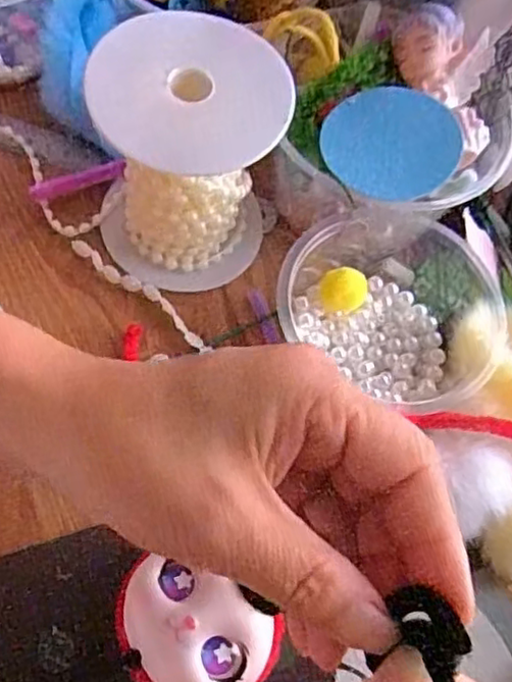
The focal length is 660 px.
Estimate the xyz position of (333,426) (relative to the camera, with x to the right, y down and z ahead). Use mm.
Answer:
(20, 23, 173)

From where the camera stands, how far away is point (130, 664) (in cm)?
22.8

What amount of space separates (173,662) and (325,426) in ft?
0.358

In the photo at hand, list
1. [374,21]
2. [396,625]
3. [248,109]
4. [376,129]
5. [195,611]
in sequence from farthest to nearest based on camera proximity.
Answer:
[374,21] → [376,129] → [248,109] → [195,611] → [396,625]

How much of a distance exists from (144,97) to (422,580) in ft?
0.662

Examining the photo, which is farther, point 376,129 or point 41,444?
point 376,129

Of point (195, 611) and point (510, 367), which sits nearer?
point (195, 611)

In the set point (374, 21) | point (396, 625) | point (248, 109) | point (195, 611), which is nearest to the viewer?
point (396, 625)

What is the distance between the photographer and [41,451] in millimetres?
183

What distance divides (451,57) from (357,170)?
0.075 metres

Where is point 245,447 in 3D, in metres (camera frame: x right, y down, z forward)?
(-0.003, 0.028, 0.172)

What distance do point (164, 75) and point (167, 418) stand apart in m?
0.159

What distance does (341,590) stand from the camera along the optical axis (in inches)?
6.64

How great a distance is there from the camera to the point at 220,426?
0.560 feet

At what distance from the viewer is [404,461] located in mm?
175

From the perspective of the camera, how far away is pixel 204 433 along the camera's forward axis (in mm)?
170

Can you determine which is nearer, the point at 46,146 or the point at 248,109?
the point at 248,109

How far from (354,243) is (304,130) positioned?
0.056m

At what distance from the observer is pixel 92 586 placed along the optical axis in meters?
0.252

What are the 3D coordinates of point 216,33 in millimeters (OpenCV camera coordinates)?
(-17, -120, 282)

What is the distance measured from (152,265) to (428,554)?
203 millimetres

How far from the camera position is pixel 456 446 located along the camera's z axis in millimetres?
270

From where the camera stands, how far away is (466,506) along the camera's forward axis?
0.865 feet
